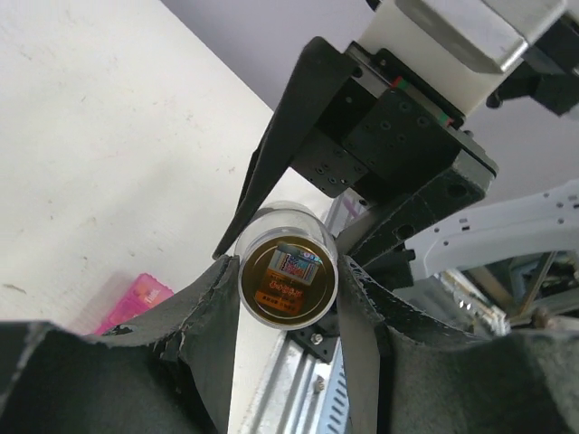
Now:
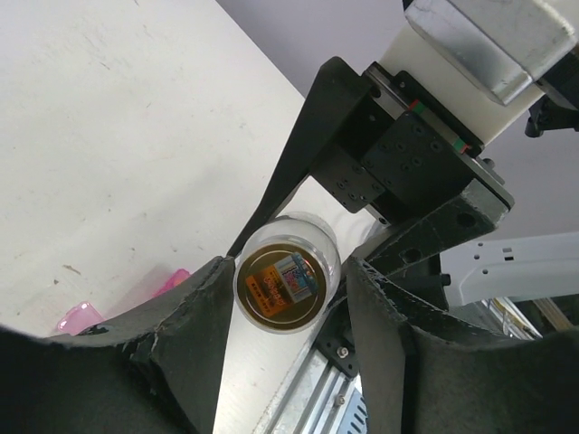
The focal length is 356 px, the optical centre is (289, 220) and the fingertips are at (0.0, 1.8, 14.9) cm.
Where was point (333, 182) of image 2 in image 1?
[311, 168]
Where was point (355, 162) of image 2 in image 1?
[337, 145]
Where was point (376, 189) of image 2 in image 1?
[359, 171]
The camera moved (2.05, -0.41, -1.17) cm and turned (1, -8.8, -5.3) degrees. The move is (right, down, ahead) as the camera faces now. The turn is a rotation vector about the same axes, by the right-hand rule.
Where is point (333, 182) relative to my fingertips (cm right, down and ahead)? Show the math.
Match in image 1: (311, 168)
Lens distortion: small
Without the rotation = (311, 168) rotated by (-1, 8.8, 5.3) degrees = (371, 178)
Parallax in x = 371 - 333 = 38 px
Pixels from centre = 371 - 289 = 82 px
Depth = (focal length * move right - pixels from centre * move ahead) / parallax = (356 * 2.05 - 82 * (-1.17)) / 38 = (729.8 - (-95.94)) / 38 = 825.74 / 38 = 21.7 cm
Right of the camera = (x - centre x) * depth / focal length = (333 - 289) * 21.7 / 356 = 2.7 cm
Down from the camera = (y - centre y) * depth / focal length = (182 - 220) * 21.7 / 356 = -2.3 cm
Offset = (right, down, depth) - fingertips = (2.7, -2.3, 21.7) - (0.0, 1.8, 14.9) = (2.7, -4.1, 6.8) cm
Is that point where the fingertips would close? no
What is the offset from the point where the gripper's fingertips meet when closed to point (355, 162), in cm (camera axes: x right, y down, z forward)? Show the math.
Match in image 1: (337, 145)
Lens distortion: small
Without the rotation = (337, 145) rotated by (-1, 8.8, 5.3) degrees = (401, 156)
Parallax in x = 401 - 355 = 46 px
Pixels from centre = 401 - 289 = 112 px
Depth = (focal length * move right - pixels from centre * move ahead) / parallax = (356 * 2.05 - 112 * (-1.17)) / 46 = (729.8 - (-131.04)) / 46 = 860.84 / 46 = 18.7 cm
Right of the camera = (x - centre x) * depth / focal length = (355 - 289) * 18.7 / 356 = 3.5 cm
Down from the camera = (y - centre y) * depth / focal length = (162 - 220) * 18.7 / 356 = -3.0 cm
Offset = (right, down, depth) - fingertips = (3.5, -3.0, 18.7) - (0.0, 1.8, 14.9) = (3.5, -4.8, 3.8) cm
Is that point where the fingertips would close? no
